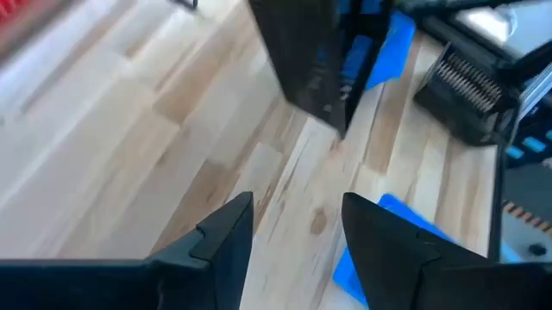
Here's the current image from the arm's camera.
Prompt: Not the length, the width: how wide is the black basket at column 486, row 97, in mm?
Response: 163

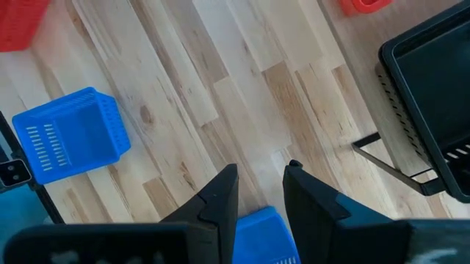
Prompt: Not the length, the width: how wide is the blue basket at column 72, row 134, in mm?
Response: 154

